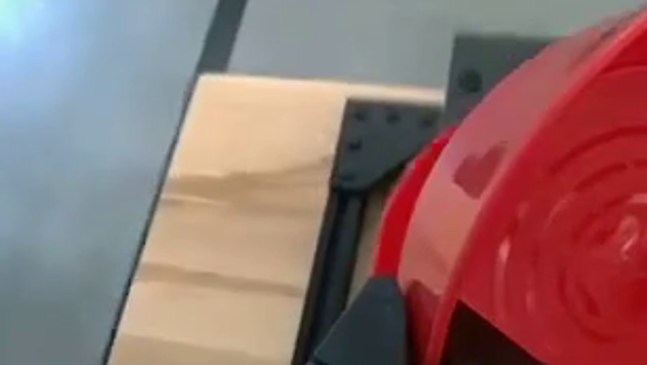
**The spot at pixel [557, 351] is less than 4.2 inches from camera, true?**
no

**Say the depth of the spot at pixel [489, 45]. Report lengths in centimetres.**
28.3 centimetres

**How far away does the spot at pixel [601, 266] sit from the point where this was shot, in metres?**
0.139 metres

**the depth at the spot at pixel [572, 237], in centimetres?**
13.6 centimetres

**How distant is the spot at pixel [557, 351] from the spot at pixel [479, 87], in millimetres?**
154 millimetres

